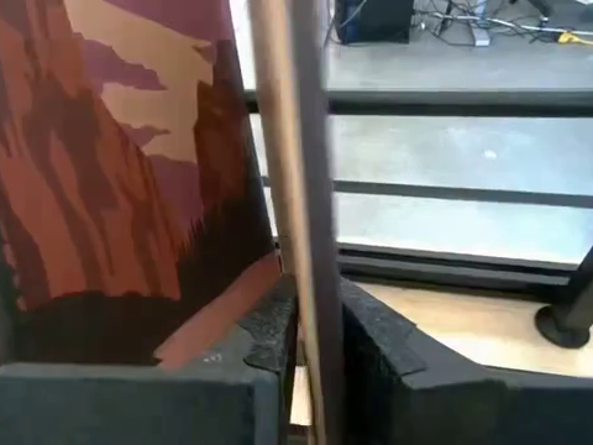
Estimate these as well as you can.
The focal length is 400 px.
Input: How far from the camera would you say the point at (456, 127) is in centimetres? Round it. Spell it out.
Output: Two hundred one centimetres.
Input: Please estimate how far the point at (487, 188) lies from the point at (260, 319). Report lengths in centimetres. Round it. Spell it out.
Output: One hundred seventy-nine centimetres.
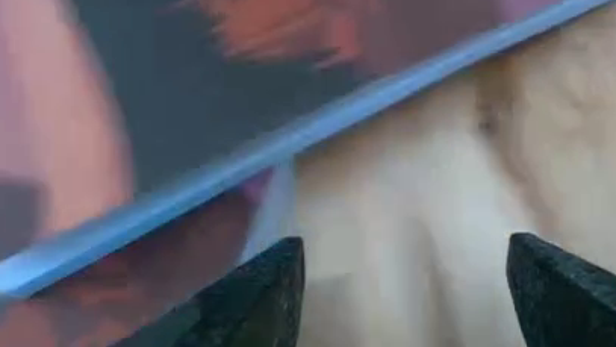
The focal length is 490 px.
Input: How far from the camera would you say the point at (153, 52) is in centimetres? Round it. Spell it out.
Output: Fourteen centimetres.
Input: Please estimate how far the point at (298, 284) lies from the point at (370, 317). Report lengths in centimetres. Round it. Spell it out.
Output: Three centimetres.
